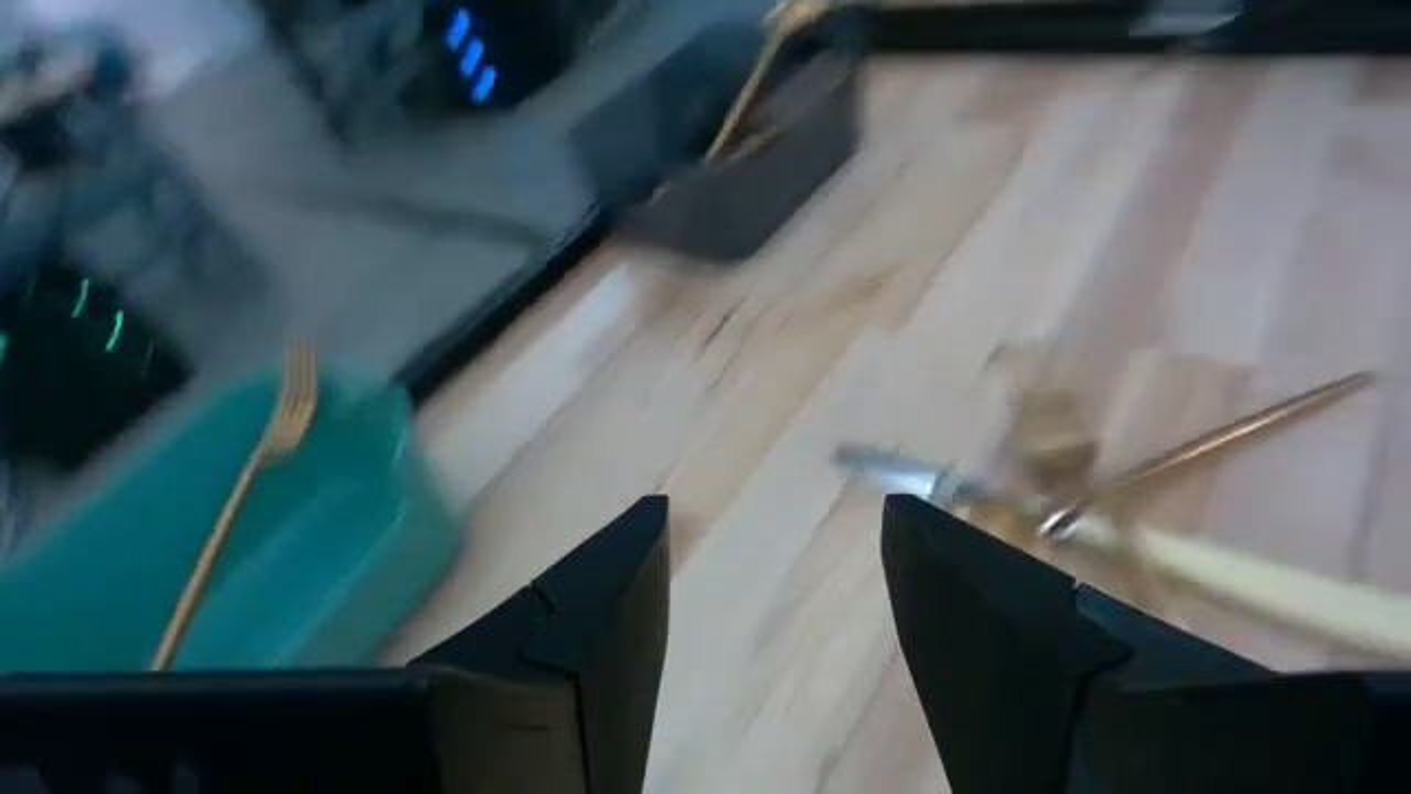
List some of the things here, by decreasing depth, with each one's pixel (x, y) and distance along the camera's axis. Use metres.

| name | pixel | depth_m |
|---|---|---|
| dark gray bin | [642, 151] | 0.537 |
| teal plastic bin | [336, 543] | 0.379 |
| gold fork | [294, 413] | 0.357 |
| gold spoon | [1054, 526] | 0.284 |
| white handled knife | [1376, 620] | 0.231 |

